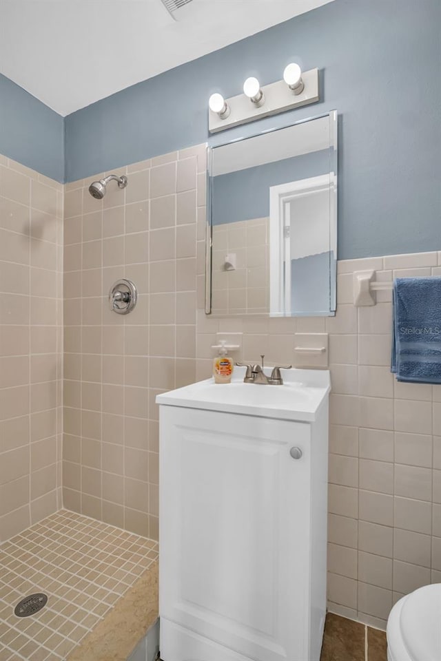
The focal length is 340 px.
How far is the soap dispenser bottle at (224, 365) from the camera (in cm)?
143.1
